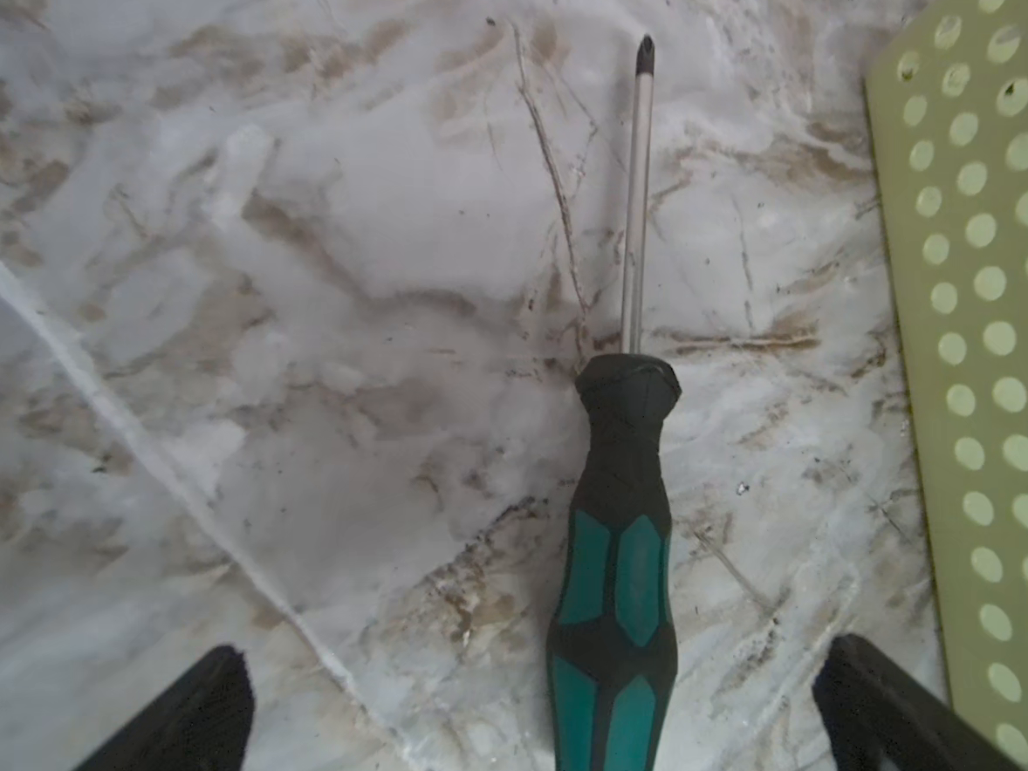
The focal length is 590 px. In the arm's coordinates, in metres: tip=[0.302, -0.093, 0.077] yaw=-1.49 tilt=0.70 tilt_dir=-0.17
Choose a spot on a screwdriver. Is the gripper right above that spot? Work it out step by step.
Screwdriver: pixel (611, 647)
Spot straight below the gripper: (477, 592)
Error right in the image: about 0.028 m
Error up in the image: about -0.007 m
Image right, in the arm's axes = (cos(yaw), sin(yaw)) = (cos(-1.49), sin(-1.49)) = (0.081, -0.997)
Image up, in the arm's axes = (-sin(yaw), cos(yaw)) = (0.997, 0.081)
Move = error right * image right + error up * image up = 0.028 * (0.081, -0.997) + (-0.007) * (0.997, 0.081) = (-0.005, -0.028) m
Target = tip + move = (0.302, -0.093) + (-0.005, -0.028) = (0.297, -0.121) m
Length of the move = sqrt((-0.005)^2 + (-0.028)^2) = 0.028 m
Lined up (within 0.02 m)? 0.028 >= 0.02, so no
